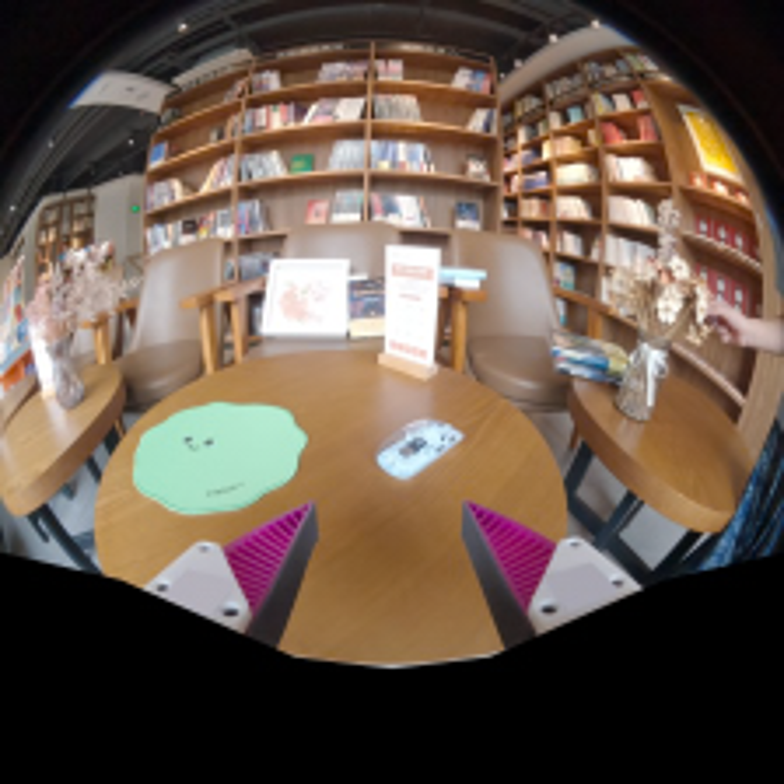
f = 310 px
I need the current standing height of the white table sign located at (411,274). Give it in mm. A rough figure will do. I'd say 205 mm.
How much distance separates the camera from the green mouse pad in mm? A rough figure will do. Somewhere near 319 mm.
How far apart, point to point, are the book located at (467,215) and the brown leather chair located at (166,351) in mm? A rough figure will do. roughly 1977 mm
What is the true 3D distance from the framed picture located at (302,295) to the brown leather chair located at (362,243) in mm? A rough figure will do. That's roughly 309 mm.
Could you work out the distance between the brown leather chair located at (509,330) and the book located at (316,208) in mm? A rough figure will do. roughly 1630 mm
